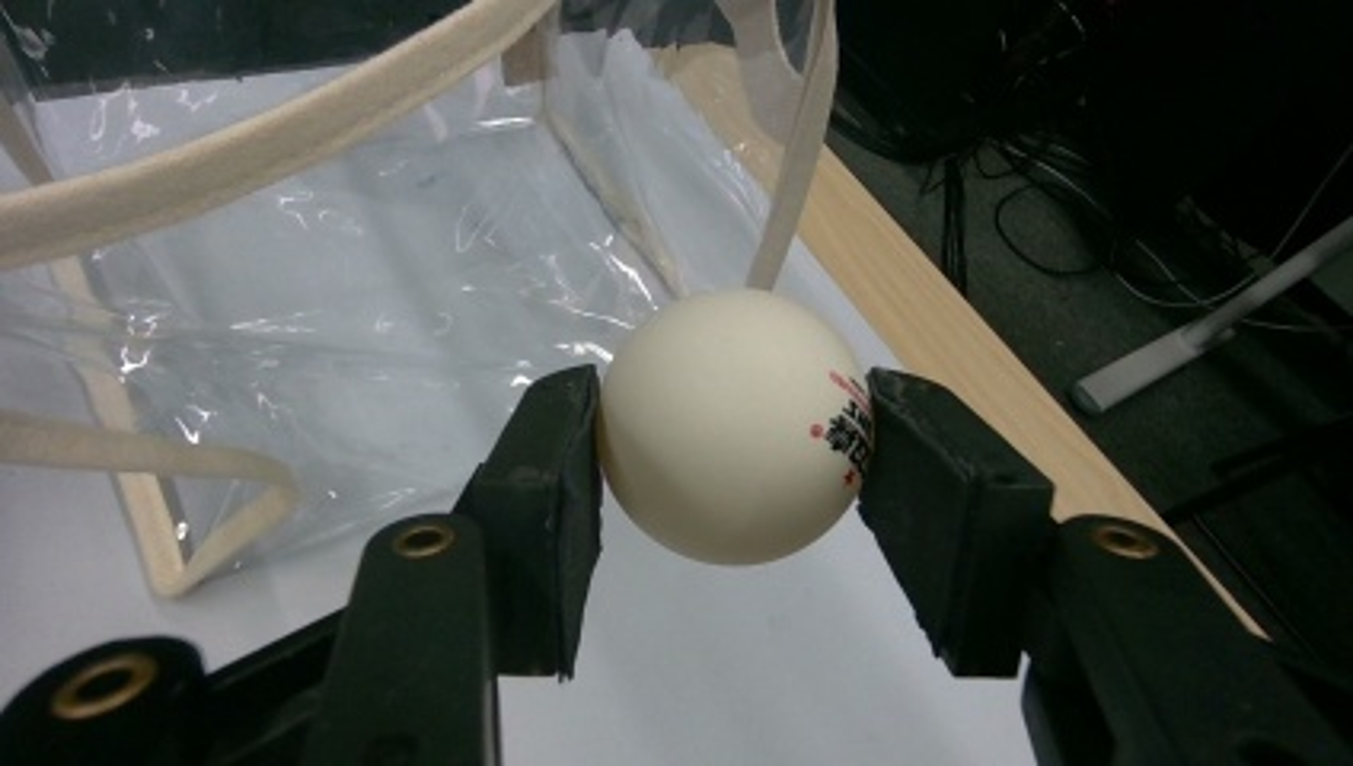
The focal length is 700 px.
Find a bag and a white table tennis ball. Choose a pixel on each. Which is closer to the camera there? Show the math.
Bag: pixel (327, 244), depth ≈ 32.8 cm
White table tennis ball: pixel (735, 429), depth ≈ 8.0 cm
Comparison: 8.0 < 32.8
Closer to the camera: white table tennis ball
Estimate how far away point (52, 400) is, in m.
0.26
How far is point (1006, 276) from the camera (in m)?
1.42
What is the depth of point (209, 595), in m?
0.24
